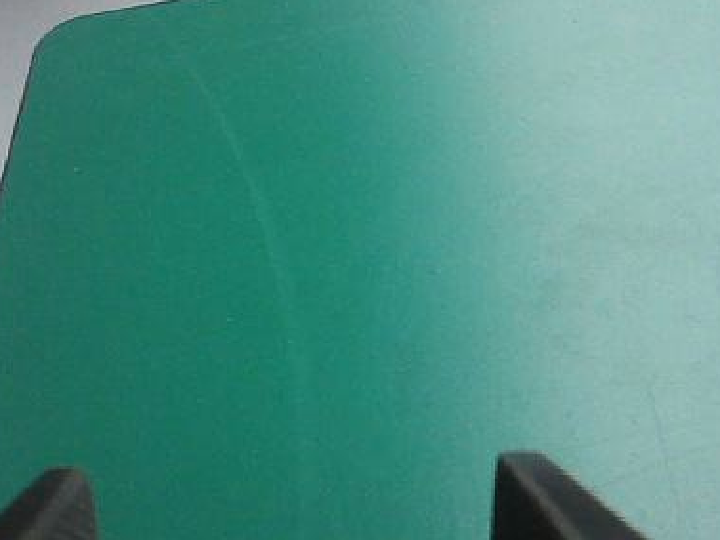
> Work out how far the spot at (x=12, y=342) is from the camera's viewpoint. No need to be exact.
In camera coordinates, the spot at (x=12, y=342) has a depth of 20 in.
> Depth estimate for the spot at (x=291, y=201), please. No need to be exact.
In this image, the depth of the spot at (x=291, y=201) is roughly 21 in.
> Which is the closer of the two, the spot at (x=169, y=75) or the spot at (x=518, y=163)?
Of the spot at (x=169, y=75) and the spot at (x=518, y=163), the camera is closer to the spot at (x=518, y=163).
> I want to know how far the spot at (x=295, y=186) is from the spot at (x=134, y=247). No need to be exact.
Going straight from the spot at (x=295, y=186) to the spot at (x=134, y=247) covers 4 in.
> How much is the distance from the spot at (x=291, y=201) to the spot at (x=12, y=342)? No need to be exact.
Going straight from the spot at (x=291, y=201) to the spot at (x=12, y=342) covers 7 in.
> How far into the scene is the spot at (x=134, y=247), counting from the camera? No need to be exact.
The camera depth at the spot at (x=134, y=247) is 21 in.
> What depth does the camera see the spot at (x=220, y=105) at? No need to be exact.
In camera coordinates, the spot at (x=220, y=105) has a depth of 23 in.
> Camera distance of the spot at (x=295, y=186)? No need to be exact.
Looking through the camera, the spot at (x=295, y=186) is about 21 in away.
